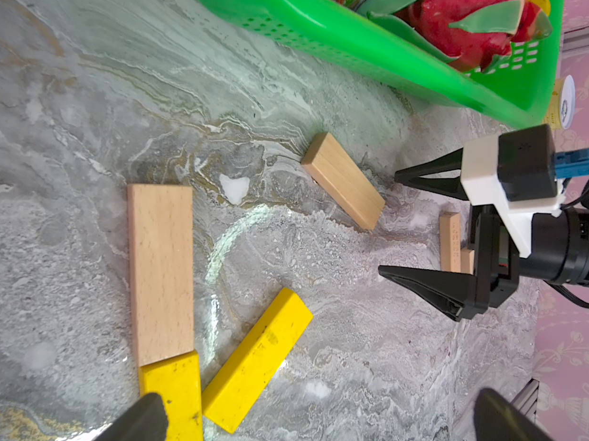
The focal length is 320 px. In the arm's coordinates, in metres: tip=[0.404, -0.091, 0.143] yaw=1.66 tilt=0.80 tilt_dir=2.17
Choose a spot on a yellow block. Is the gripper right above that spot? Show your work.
Yellow block: pixel (234, 390)
Going straight down, the gripper lands at: (186, 302)
Error right in the image ≈ 0.028 m
Error up in the image ≈ -0.062 m
Image right, in the arm's axes = (cos(yaw), sin(yaw)) = (cos(1.66), sin(1.66)) = (-0.089, 0.996)
Image up, in the arm's axes = (-sin(yaw), cos(yaw)) = (-0.996, -0.089)
Move = error right × image right + error up × image up = 0.028 × (-0.089, 0.996) + (-0.062) × (-0.996, -0.089) = (0.059, 0.033) m
Goal = tip + move = (0.404, -0.091) + (0.059, 0.033) = (0.463, -0.058) m
Distance to move = √(0.059² + 0.033²) = 0.068 m
Lined up (within 0.02 m)? 0.068 ≥ 0.02, so no
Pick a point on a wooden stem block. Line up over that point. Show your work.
Wooden stem block: pixel (449, 222)
Going straight down, the gripper lands at: (186, 302)
Error right in the image ≈ 0.305 m
Error up in the image ≈ 0.020 m
Image right, in the arm's axes = (cos(yaw), sin(yaw)) = (cos(1.66), sin(1.66)) = (-0.089, 0.996)
Image up, in the arm's axes = (-sin(yaw), cos(yaw)) = (-0.996, -0.089)
Move = error right × image right + error up × image up = 0.305 × (-0.089, 0.996) + 0.020 × (-0.996, -0.089) = (-0.047, 0.302) m
Goal = tip + move = (0.404, -0.091) + (-0.047, 0.302) = (0.357, 0.211) m
Distance to move = √((-0.047)² + 0.302²) = 0.306 m
Lined up to begin with (within 0.02 m)? 0.306 ≥ 0.02, so no
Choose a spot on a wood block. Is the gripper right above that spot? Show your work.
Wood block: pixel (329, 163)
Going straight down, the gripper lands at: (186, 302)
Error right in the image ≈ 0.109 m
Error up in the image ≈ 0.077 m
Image right, in the arm's axes = (cos(yaw), sin(yaw)) = (cos(1.66), sin(1.66)) = (-0.089, 0.996)
Image up, in the arm's axes = (-sin(yaw), cos(yaw)) = (-0.996, -0.089)
Move = error right × image right + error up × image up = 0.109 × (-0.089, 0.996) + 0.077 × (-0.996, -0.089) = (-0.086, 0.102) m
Goal = tip + move = (0.404, -0.091) + (-0.086, 0.102) = (0.318, 0.011) m
Distance to move = √((-0.086)² + 0.102²) = 0.133 m
Lined up (within 0.02 m)? 0.133 ≥ 0.02, so no
